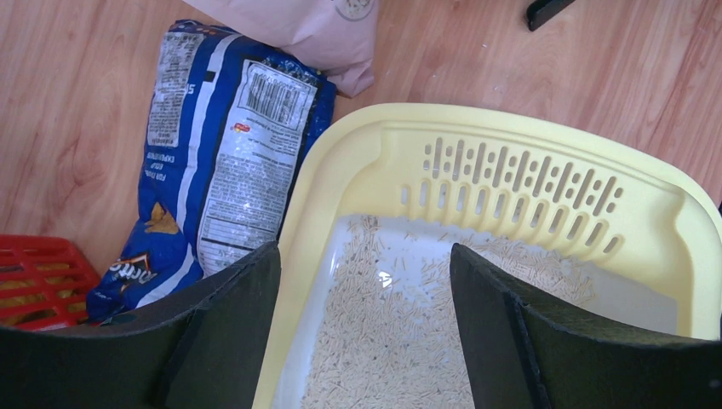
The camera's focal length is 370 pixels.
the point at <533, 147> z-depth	22.3 cm.
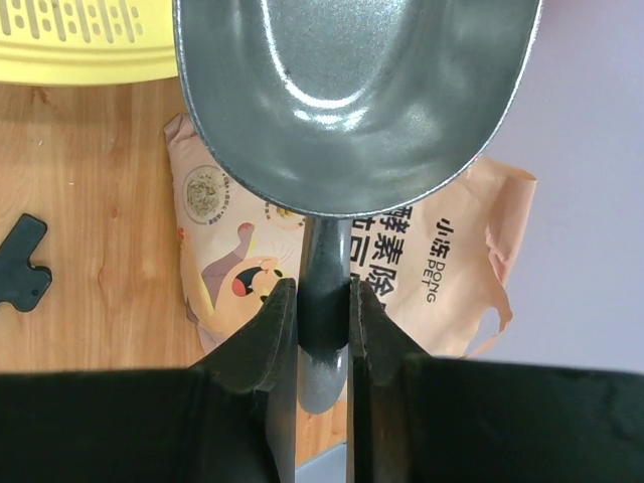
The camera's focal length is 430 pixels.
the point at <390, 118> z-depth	12.8 cm.
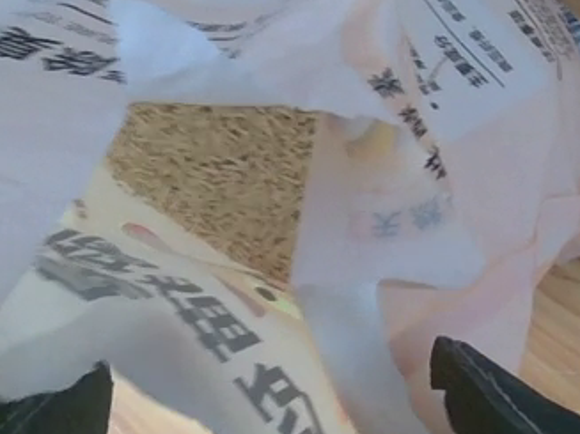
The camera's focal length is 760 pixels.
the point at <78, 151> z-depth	10.4 cm.
